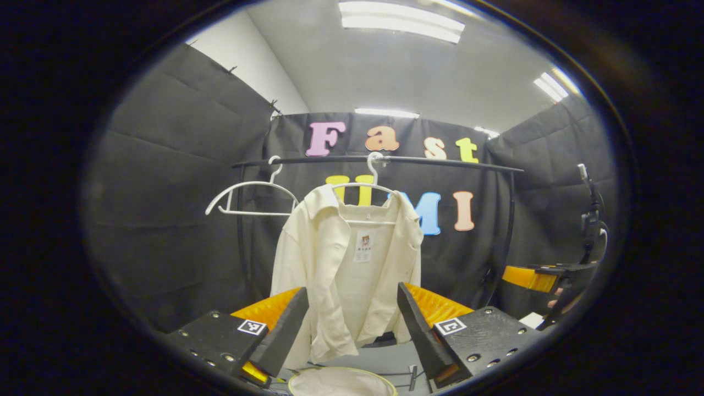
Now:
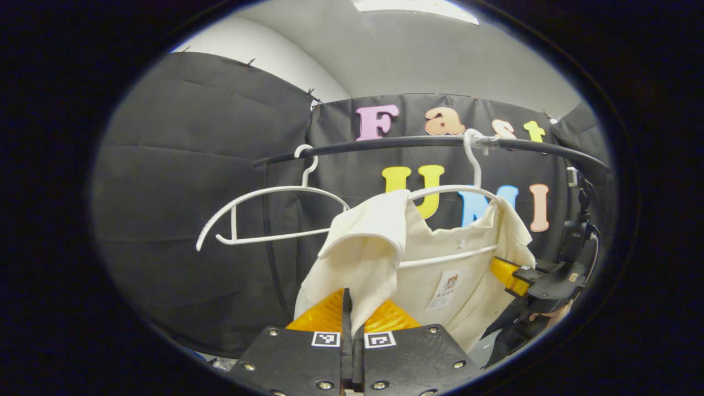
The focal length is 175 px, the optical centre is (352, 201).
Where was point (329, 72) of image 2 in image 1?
[292, 82]
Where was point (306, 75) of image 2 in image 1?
[274, 86]
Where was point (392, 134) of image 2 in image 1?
[337, 148]
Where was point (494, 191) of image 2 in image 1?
[419, 196]
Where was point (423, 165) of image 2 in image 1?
[360, 175]
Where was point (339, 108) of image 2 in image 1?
[295, 121]
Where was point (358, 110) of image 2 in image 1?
[312, 124]
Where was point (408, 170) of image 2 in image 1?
[347, 178]
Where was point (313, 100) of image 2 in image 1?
[274, 111]
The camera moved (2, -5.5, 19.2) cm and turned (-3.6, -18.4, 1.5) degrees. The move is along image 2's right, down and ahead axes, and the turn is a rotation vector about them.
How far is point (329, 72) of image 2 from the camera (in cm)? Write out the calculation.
Same point in image 1: (292, 82)
Lens distortion: too large to triangulate
Depth by eye: about 217.2 cm
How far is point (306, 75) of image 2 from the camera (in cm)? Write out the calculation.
Same point in image 1: (274, 86)
Lens distortion: too large to triangulate
Depth by eye: about 170.8 cm
